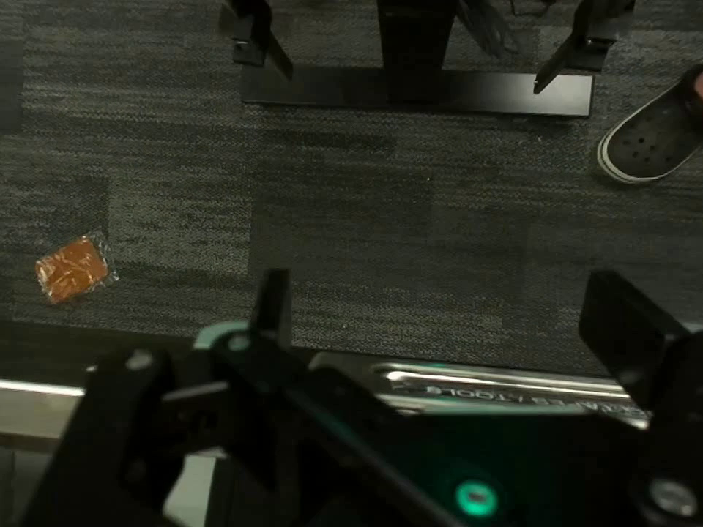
(1) what depth is the spot at pixel (641, 381) at
Answer in m. Roughly is fine.
Solution: Roughly 0.13 meters.
(2) Which one is more distant from the lens: the spot at pixel (179, 395) or the spot at pixel (455, 448)?
Solution: The spot at pixel (179, 395) sits farther back.
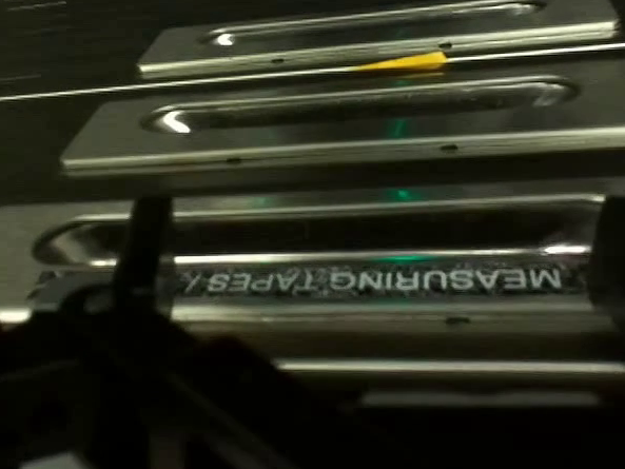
(3) what depth is the spot at pixel (616, 275) at
Answer in m. Roughly is fine.
Solution: Roughly 0.16 meters.
(4) Which one is more distant from the lens: the spot at pixel (69, 372) or the spot at pixel (593, 269)?
Solution: The spot at pixel (593, 269) sits farther back.
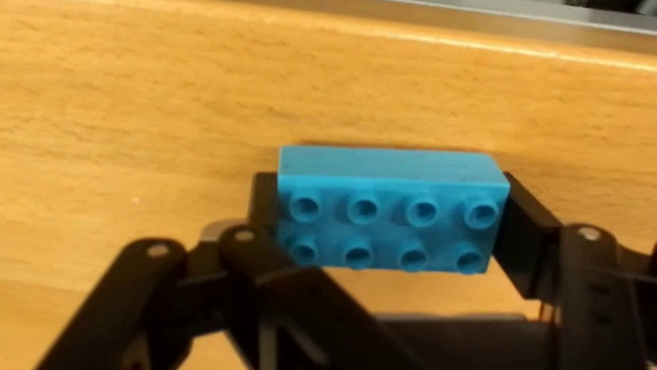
(5) what depth is the blue LEGO block located at (391, 209) at
Answer in m. Roughly is fine.
Solution: Roughly 0.15 meters.
(6) Which one is more distant from the lens: the spot at pixel (77, 339) or the spot at pixel (67, 210)?
Solution: The spot at pixel (67, 210) sits farther back.
